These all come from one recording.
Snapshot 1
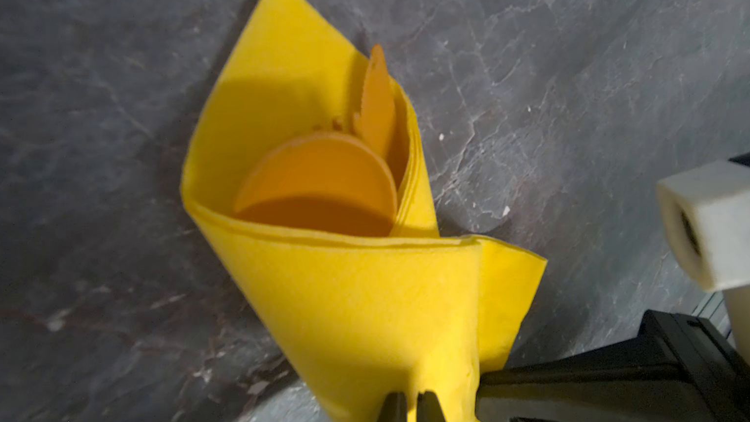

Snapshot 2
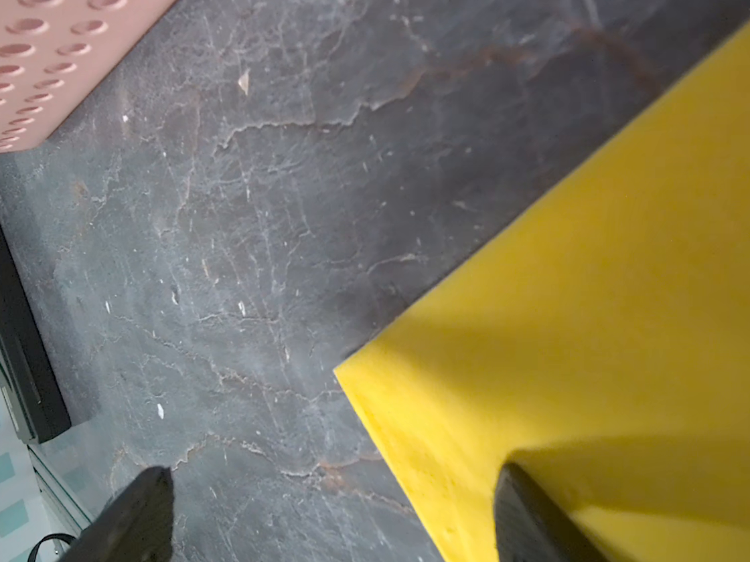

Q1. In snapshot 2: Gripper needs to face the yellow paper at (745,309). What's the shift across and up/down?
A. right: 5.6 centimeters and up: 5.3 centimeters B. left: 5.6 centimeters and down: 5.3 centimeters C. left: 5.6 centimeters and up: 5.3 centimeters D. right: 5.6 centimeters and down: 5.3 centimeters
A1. A. right: 5.6 centimeters and up: 5.3 centimeters

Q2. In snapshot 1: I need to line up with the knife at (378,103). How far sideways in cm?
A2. Left: 0.8 centimeters

